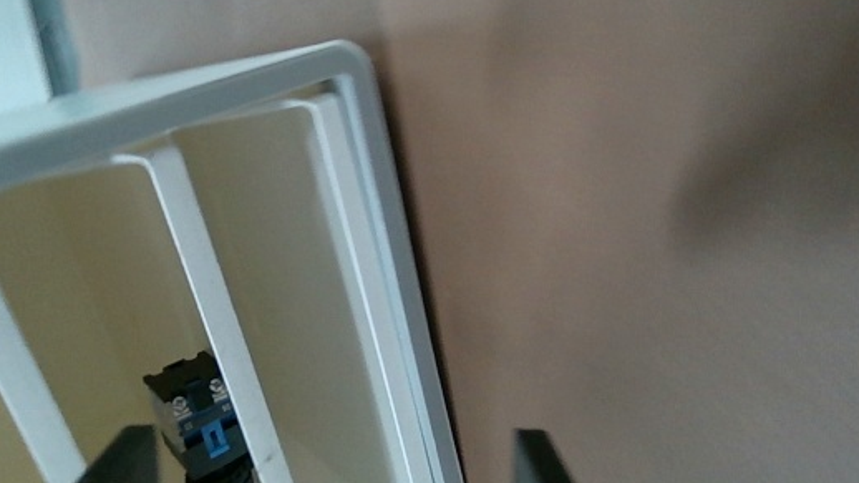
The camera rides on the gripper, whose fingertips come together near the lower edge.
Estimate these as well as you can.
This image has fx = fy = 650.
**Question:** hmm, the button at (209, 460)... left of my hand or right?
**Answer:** left

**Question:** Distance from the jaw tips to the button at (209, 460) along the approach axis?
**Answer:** 9.3 cm

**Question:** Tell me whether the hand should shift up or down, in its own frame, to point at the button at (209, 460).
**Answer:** down

